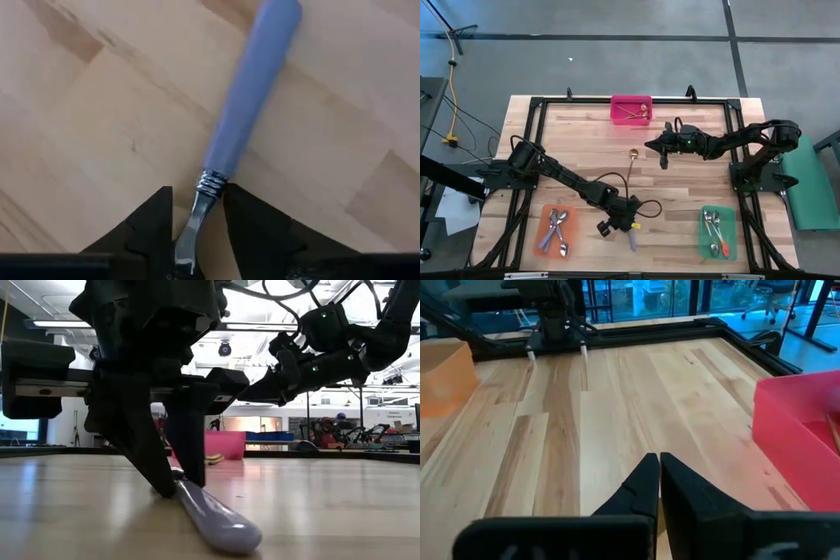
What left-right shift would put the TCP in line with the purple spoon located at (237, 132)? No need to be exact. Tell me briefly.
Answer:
From here, 10mm to the right.
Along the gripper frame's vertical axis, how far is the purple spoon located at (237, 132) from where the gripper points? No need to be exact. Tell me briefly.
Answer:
Go 31mm up.
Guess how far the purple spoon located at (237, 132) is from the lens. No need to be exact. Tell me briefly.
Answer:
89mm.
